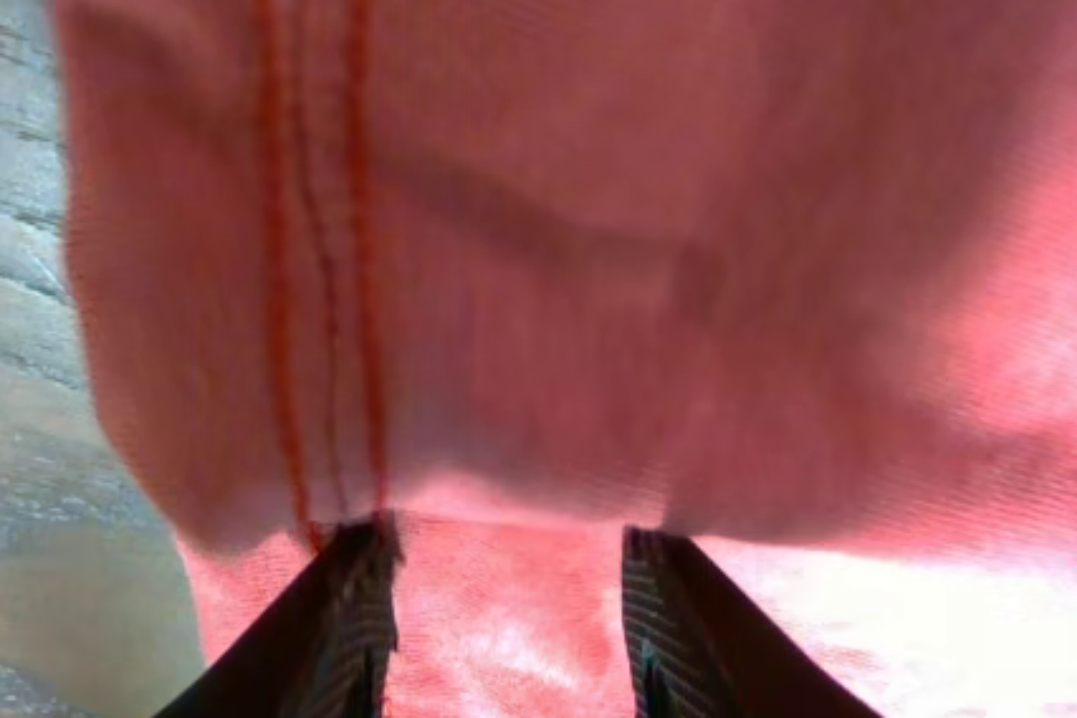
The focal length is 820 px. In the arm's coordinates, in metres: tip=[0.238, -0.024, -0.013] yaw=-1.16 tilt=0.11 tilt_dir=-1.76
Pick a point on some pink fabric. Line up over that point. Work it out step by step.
Pink fabric: at (840, 79)
Going straight down, the gripper lands at: (496, 545)
Error right in the picture: about 0.030 m
Error up in the picture: about 0.056 m
Picture right, in the arm's axes = (cos(yaw), sin(yaw)) = (cos(-1.16), sin(-1.16)) = (0.399, -0.917)
Picture up, in the arm's axes = (-sin(yaw), cos(yaw)) = (0.917, 0.399)
Move = error right * picture right + error up * picture up = 0.030 * (0.399, -0.917) + 0.056 * (0.917, 0.399) = (0.063, -0.005) m
New position = tip + move = (0.238, -0.024) + (0.063, -0.005) = (0.301, -0.029) m
Length of the move = sqrt(0.063^2 + (-0.005)^2) = 0.063 m
Already lined up (within 0.02 m)? 0.063 >= 0.02, so no
